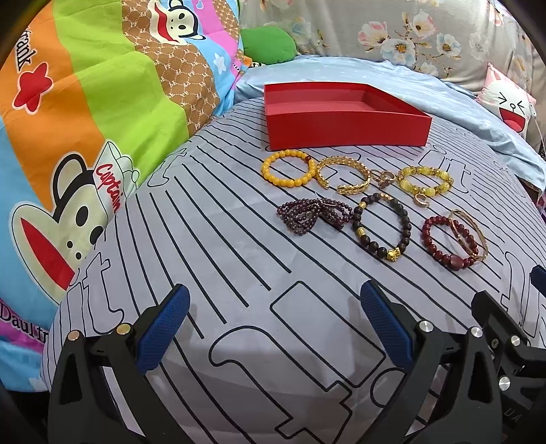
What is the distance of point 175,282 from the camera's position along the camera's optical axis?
0.145 metres

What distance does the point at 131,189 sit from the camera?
0.837 ft

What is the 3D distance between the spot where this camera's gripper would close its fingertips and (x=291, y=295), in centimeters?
1.8

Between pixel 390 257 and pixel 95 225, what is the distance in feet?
1.073

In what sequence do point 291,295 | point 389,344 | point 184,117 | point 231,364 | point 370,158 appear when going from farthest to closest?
1. point 184,117
2. point 370,158
3. point 291,295
4. point 231,364
5. point 389,344

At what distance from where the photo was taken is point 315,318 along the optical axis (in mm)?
118

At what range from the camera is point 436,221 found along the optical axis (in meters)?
0.153

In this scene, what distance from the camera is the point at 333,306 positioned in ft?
0.400

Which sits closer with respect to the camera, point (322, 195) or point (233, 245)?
point (233, 245)

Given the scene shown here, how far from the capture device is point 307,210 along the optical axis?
175mm

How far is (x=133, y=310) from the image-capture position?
0.416 feet

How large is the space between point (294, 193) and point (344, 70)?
73.1 cm

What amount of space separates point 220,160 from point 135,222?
132 mm

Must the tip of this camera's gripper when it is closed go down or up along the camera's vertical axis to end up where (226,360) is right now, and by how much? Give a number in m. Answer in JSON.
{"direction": "down", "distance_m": 0.047}

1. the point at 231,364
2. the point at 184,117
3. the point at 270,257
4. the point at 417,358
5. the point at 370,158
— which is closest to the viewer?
the point at 417,358

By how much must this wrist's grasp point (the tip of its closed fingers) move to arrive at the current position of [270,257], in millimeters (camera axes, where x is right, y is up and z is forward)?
(-2, 9, 24)

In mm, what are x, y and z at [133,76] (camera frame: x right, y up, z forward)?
(-226, 237, 224)

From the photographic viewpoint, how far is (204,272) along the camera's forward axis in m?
0.150

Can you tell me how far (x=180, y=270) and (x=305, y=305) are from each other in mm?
99

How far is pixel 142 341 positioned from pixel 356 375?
11.0cm

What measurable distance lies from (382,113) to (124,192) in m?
0.369

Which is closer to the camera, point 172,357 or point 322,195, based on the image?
point 172,357

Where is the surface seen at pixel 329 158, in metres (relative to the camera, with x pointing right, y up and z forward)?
(0.063, 0.071, 0.222)

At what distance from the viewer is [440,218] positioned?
153 mm

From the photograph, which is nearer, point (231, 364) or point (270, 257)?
point (231, 364)

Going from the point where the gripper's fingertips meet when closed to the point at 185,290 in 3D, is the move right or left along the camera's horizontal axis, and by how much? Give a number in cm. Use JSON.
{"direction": "left", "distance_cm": 5.2}

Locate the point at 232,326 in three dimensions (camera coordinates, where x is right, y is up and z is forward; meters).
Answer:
(-0.025, -0.066, 0.120)
